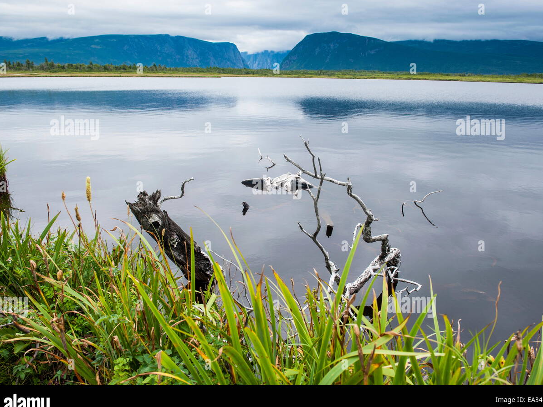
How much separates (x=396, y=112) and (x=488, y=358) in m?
60.4

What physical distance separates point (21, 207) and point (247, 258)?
10.9m

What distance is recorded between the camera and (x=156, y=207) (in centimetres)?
883

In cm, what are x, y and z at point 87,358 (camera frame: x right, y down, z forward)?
(-193, 163, 398)

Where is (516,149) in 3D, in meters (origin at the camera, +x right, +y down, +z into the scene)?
(20.59, -4.57, 31.66)

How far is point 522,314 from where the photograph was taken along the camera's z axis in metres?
9.04

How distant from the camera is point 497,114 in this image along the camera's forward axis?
5484 centimetres

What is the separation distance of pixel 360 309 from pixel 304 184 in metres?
14.3

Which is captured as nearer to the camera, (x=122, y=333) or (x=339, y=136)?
(x=122, y=333)

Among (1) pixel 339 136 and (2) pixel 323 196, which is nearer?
(2) pixel 323 196

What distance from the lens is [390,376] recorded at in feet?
9.43

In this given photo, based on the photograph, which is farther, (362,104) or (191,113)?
(362,104)

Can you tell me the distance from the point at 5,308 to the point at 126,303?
58.4 inches

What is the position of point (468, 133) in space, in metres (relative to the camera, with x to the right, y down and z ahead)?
(21.57, -7.65, 41.33)

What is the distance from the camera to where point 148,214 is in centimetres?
871

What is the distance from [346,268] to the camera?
9.26 ft

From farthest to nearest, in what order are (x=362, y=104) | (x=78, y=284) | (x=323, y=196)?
(x=362, y=104) → (x=323, y=196) → (x=78, y=284)

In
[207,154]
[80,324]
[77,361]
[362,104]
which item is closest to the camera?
[77,361]

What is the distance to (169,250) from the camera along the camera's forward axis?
29.8ft

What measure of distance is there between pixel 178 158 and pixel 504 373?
26.4 m

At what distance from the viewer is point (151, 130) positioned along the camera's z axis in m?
39.1
